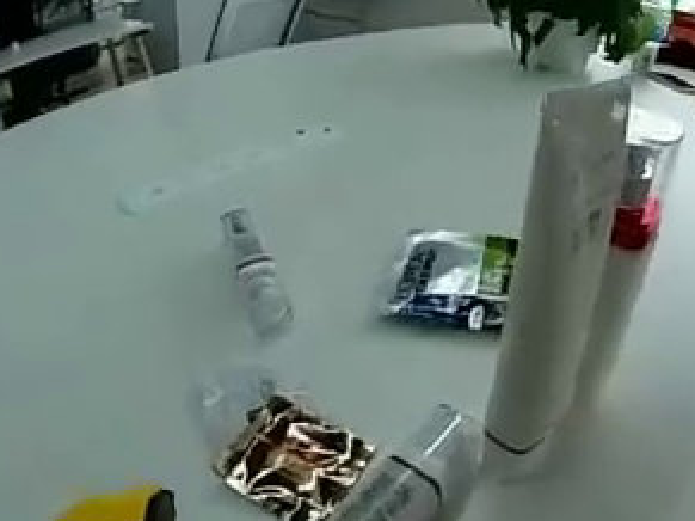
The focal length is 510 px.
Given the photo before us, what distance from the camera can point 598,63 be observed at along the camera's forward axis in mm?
1049

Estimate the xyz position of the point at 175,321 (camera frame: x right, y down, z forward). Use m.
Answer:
(-0.122, 0.041, 0.339)

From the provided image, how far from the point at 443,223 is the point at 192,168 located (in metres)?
0.298

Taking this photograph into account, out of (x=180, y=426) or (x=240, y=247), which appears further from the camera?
(x=240, y=247)

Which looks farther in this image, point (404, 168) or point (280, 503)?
point (404, 168)

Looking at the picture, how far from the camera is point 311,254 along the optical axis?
1.297ft

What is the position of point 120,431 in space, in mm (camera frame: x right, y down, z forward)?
(-137, 95, 261)

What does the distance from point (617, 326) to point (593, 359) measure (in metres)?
0.020

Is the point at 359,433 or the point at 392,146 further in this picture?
the point at 392,146

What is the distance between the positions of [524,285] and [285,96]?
694mm

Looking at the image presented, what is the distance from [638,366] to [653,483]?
0.088m

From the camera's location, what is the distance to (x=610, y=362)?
0.705ft

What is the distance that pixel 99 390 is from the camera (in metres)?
0.287

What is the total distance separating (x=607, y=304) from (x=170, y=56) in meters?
2.866

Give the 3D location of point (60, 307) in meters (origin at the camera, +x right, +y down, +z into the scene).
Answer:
(-0.234, 0.035, 0.357)

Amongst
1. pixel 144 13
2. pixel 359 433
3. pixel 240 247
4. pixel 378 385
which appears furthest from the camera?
pixel 144 13

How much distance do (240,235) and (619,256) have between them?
0.883ft

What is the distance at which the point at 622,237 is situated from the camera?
173 millimetres

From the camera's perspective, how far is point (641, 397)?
0.250 metres

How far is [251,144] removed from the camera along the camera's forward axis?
59.7cm

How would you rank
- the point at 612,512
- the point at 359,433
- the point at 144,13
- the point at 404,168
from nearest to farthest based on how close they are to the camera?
the point at 612,512
the point at 359,433
the point at 404,168
the point at 144,13

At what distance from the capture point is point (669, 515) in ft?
0.610

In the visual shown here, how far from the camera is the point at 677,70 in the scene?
1.106 meters
